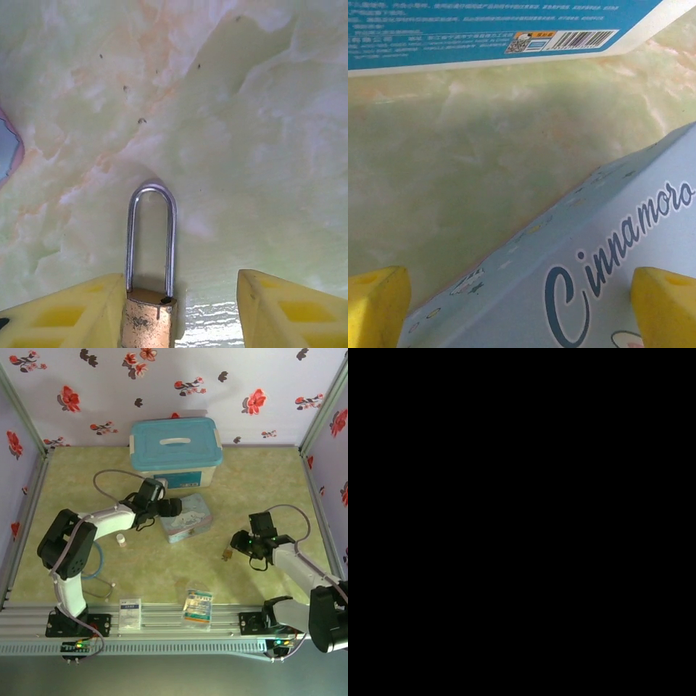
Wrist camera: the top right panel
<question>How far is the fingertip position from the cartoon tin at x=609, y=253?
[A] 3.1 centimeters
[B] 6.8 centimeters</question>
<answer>[A] 3.1 centimeters</answer>
